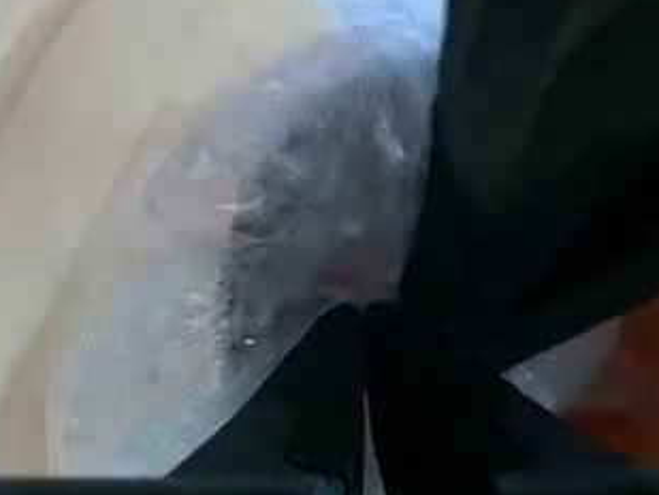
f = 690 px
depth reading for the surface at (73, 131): 18 centimeters.
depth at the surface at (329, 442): 6 centimeters.
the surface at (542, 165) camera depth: 7 centimeters.
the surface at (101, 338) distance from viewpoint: 18 centimeters.
